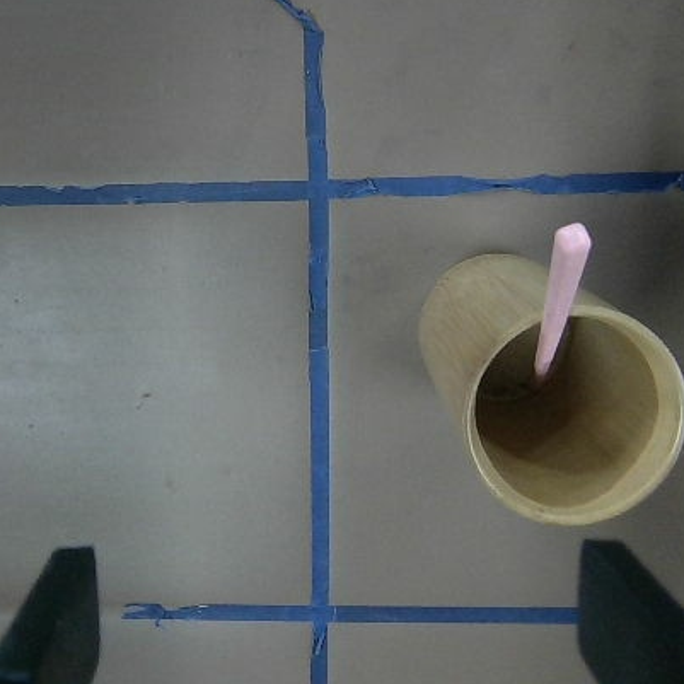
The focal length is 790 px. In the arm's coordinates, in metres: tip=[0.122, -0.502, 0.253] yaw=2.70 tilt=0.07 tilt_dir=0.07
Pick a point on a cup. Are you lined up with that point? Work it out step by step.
Cup: at (572, 447)
Going straight down, the gripper lands at: (329, 325)
Error right in the picture ≈ 0.102 m
Error up in the picture ≈ -0.039 m
Picture right, in the arm's axes = (cos(yaw), sin(yaw)) = (cos(2.70), sin(2.70)) = (-0.904, 0.427)
Picture up, in the arm's axes = (-sin(yaw), cos(yaw)) = (-0.427, -0.904)
Move = error right * picture right + error up * picture up = 0.102 * (-0.904, 0.427) + (-0.039) * (-0.427, -0.904) = (-0.076, 0.079) m
Target = tip + move = (0.122, -0.502) + (-0.076, 0.079) = (0.046, -0.423) m
Length of the move = sqrt((-0.076)^2 + 0.079^2) = 0.110 m
Lined up (within 0.02 m)? 0.110 >= 0.02, so no
